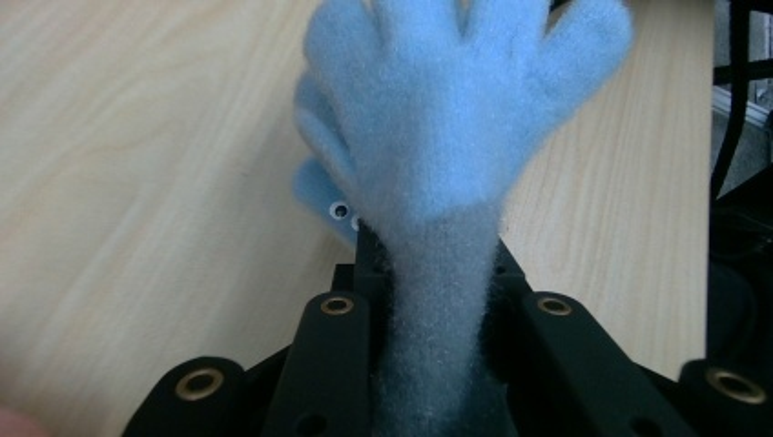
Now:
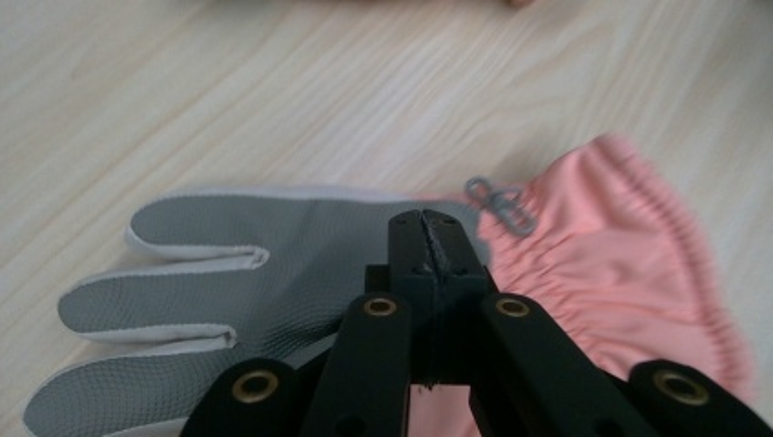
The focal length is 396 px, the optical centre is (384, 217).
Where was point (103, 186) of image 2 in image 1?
out of view
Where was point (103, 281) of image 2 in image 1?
out of view
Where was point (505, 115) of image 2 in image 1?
[158, 79]
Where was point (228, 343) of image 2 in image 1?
out of view
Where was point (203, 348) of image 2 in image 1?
out of view
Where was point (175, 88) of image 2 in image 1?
out of view
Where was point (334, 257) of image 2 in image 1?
out of view
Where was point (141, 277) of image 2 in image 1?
out of view
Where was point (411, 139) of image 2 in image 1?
[26, 125]
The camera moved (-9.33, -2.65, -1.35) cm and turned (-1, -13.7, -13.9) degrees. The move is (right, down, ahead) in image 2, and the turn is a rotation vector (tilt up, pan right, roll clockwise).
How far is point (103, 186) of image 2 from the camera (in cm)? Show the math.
In image 1: out of view, so can't triangulate
Depth by eye ≈ 16.9 cm
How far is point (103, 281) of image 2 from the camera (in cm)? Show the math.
In image 1: out of view, so can't triangulate
Depth by eye ≈ 13.8 cm
